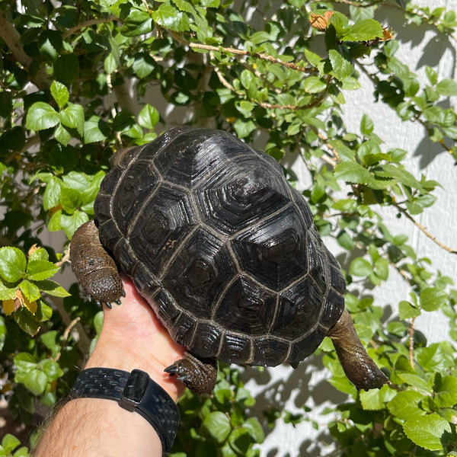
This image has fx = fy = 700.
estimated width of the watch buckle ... 1.3 centimeters
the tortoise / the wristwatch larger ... the tortoise
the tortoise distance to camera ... 41.0 centimeters
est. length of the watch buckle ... 2.5 centimeters
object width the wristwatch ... 2.6 centimeters
